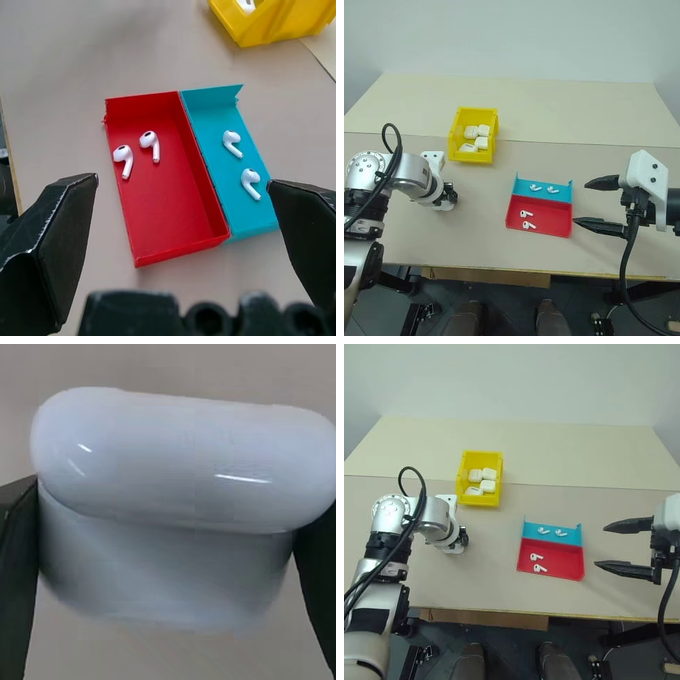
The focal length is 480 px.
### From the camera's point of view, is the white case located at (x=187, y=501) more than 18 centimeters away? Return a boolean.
false

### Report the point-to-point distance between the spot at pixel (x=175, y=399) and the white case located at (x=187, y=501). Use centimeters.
1.8

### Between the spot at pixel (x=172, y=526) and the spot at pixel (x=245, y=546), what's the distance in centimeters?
1.4

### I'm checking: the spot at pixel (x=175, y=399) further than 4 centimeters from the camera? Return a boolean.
true

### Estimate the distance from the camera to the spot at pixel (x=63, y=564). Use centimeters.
8.8

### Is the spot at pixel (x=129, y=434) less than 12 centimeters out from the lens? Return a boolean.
true

